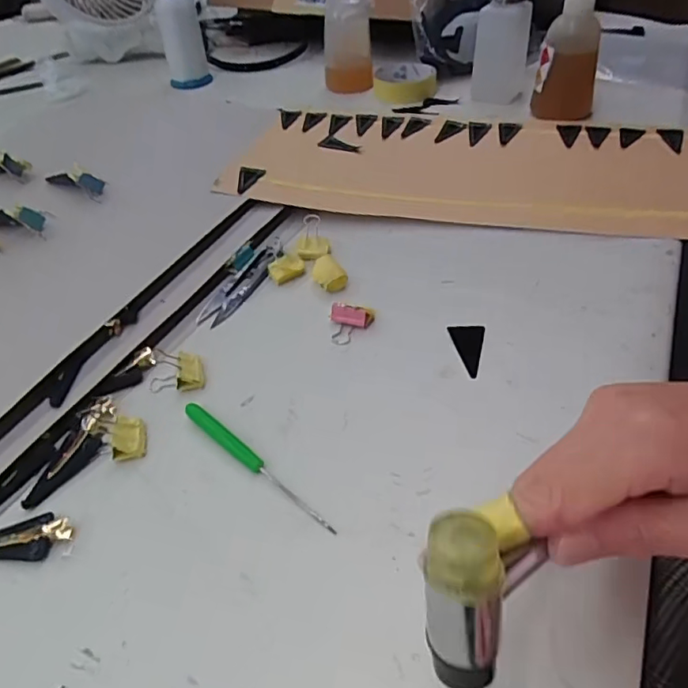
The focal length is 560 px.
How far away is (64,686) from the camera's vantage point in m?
0.235

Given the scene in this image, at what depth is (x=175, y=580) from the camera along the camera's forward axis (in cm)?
26.6

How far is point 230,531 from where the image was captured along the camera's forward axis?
281mm

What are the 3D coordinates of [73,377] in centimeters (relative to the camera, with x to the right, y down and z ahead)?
(-17.4, 2.2, 35.6)

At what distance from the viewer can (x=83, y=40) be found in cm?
86.0

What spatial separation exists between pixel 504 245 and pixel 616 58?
53.2 cm

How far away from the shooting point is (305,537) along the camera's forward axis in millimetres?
276

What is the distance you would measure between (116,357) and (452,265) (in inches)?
10.04

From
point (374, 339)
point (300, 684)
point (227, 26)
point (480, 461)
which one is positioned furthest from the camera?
point (227, 26)

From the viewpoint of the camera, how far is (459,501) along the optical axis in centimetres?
28.7

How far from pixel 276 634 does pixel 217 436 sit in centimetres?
11.6

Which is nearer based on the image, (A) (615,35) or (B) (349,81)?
(B) (349,81)

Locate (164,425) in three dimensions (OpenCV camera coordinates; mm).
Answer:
(-108, 49, 335)

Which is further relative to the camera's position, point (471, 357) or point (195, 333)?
point (195, 333)

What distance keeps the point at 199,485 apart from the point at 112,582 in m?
0.061

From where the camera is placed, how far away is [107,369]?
1.198 ft

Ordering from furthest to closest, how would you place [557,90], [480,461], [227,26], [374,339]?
1. [227,26]
2. [557,90]
3. [374,339]
4. [480,461]

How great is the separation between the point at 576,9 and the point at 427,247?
33.5cm

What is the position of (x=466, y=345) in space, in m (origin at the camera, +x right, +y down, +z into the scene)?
(0.080, 0.001, 0.369)

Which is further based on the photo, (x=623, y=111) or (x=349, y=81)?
(x=349, y=81)

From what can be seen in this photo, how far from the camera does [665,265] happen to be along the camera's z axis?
422 mm

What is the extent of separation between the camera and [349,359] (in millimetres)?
370

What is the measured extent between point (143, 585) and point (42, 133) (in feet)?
2.509
